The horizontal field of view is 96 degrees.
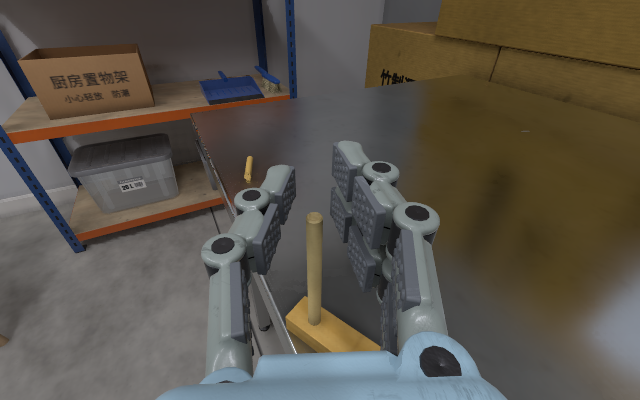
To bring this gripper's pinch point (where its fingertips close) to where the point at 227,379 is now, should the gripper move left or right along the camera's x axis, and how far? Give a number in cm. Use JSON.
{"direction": "left", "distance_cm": 1.8}

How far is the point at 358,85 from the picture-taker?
2.04m

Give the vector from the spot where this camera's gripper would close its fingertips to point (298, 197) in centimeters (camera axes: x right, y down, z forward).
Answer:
(-2.3, 0.3, 21.0)

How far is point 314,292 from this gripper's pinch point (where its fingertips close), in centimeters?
7.4

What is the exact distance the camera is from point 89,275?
3.898 feet

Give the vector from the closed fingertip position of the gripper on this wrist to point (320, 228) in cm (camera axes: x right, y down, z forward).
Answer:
(0.3, 2.1, 0.5)

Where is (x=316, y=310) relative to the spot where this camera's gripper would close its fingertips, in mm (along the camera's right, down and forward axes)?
(1, 81, 48)

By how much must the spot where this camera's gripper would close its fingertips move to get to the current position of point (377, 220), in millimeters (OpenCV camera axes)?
(23, 13, -48)

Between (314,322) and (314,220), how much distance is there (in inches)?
3.70

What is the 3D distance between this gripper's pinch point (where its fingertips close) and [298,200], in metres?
0.21

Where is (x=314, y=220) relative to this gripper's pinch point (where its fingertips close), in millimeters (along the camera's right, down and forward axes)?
(0, 16, 2)

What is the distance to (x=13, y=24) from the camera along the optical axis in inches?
45.29

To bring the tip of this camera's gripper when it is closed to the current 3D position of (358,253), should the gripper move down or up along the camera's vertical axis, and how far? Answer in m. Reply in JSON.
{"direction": "down", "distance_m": 0.028}

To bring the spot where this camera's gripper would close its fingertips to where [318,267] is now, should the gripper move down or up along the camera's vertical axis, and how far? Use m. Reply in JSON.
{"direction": "down", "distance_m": 0.045}

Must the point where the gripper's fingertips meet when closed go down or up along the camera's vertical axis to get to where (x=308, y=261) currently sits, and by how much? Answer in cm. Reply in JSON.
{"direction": "down", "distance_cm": 4.2}

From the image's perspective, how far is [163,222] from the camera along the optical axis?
145.9cm

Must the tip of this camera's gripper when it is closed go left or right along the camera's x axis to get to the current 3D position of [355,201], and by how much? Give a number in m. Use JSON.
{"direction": "right", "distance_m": 0.018}

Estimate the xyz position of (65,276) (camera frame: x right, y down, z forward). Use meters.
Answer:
(-1.048, 0.315, 1.182)
